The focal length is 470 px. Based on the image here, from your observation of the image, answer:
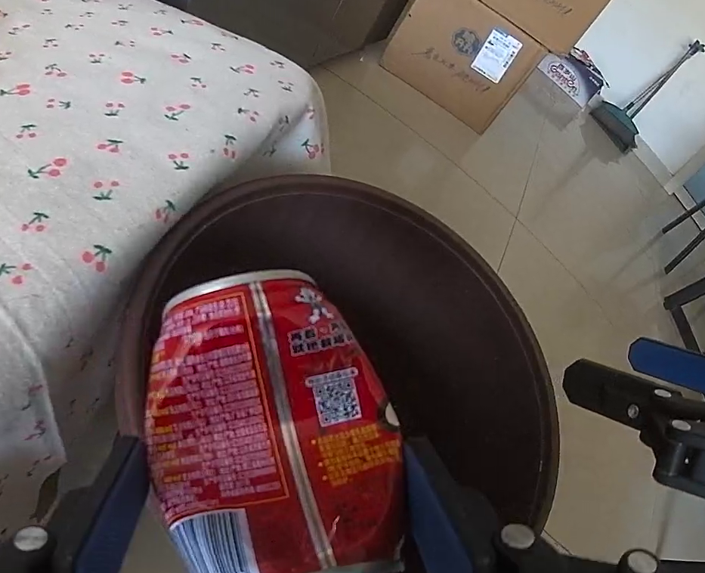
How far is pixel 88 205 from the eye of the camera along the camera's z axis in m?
0.163

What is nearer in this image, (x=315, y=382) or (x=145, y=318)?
(x=315, y=382)

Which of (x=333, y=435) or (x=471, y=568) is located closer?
(x=471, y=568)

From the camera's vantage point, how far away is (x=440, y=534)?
0.084 meters

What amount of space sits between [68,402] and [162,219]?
0.092 meters

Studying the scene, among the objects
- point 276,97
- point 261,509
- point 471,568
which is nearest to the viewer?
point 471,568

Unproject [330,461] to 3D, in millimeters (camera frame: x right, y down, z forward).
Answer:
(-4, 39, 99)

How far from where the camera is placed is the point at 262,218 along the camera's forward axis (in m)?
0.271

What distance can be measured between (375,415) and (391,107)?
987mm

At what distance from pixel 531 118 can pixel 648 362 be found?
1501mm

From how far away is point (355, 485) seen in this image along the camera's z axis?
9.9cm

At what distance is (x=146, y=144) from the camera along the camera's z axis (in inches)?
7.79

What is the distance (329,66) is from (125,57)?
0.826m

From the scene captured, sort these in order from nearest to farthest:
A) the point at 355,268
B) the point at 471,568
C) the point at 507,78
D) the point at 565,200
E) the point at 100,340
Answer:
the point at 471,568 < the point at 100,340 < the point at 355,268 < the point at 507,78 < the point at 565,200

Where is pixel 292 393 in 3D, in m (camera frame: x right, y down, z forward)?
(-0.013, 0.024, 0.102)

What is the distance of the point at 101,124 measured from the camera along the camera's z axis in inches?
7.65

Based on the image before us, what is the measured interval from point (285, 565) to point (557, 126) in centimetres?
184.8

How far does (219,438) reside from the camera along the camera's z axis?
0.098 metres

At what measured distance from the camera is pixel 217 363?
0.102 meters

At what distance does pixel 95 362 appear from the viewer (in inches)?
7.09

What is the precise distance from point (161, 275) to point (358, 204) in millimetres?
145

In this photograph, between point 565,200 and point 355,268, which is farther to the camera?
point 565,200

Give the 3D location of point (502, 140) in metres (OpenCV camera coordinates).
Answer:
(0.425, -0.406, 1.208)
